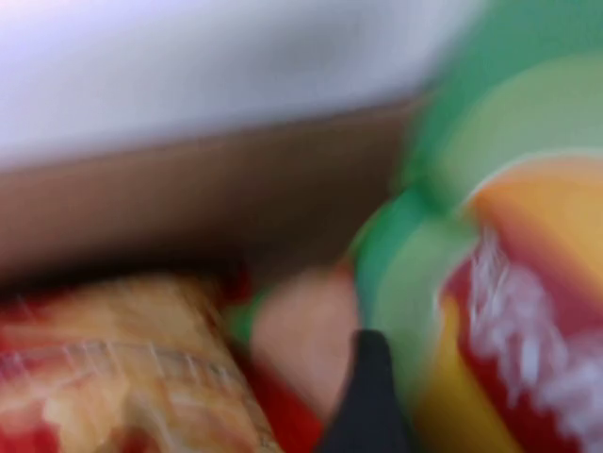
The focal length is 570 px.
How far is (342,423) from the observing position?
7.9cm

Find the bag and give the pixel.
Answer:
(509,236)

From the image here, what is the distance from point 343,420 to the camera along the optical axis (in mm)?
79
